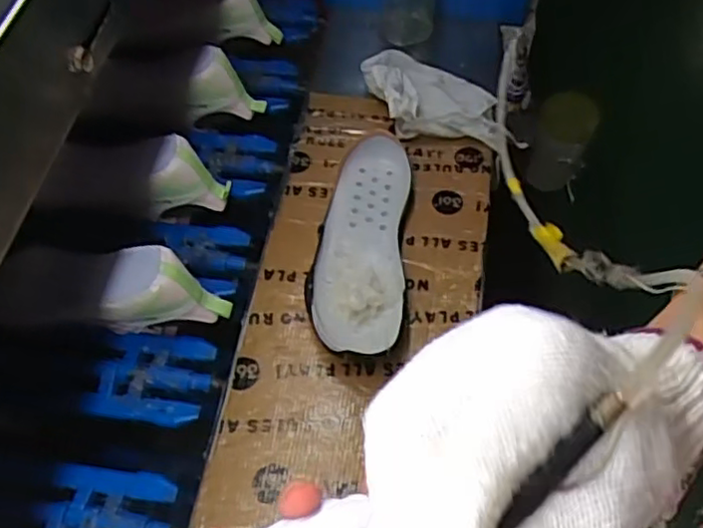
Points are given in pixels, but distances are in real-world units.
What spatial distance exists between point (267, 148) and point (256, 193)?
6.6 cm

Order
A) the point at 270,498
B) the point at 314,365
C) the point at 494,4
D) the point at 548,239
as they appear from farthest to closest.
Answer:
the point at 494,4
the point at 314,365
the point at 270,498
the point at 548,239

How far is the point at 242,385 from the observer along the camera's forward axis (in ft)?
2.035

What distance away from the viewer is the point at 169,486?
23.99 inches

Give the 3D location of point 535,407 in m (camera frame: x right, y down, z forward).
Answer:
(0.054, 0.042, 0.195)

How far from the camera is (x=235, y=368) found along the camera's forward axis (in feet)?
2.054

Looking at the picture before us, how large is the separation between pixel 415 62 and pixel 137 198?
1.205 ft

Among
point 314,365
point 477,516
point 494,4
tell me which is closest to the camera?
point 477,516

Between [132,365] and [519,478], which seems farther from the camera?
[132,365]

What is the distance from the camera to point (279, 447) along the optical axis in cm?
59.0

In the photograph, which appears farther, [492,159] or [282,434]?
[492,159]

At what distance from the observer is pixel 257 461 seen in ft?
1.916

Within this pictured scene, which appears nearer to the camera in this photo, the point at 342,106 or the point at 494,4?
the point at 342,106

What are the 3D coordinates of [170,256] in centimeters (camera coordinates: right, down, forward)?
(-16.7, -0.7, 61.7)

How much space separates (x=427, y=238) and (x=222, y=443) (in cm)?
29.0

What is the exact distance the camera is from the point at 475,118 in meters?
0.757

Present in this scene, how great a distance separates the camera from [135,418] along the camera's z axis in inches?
25.38

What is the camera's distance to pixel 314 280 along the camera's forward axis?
0.652 meters

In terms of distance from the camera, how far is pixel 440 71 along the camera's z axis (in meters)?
0.809

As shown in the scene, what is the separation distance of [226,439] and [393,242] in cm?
24.7

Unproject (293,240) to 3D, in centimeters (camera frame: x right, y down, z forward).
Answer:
(-6.2, -2.5, 70.2)

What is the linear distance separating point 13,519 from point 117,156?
1.230ft

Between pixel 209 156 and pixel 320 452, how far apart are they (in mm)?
382
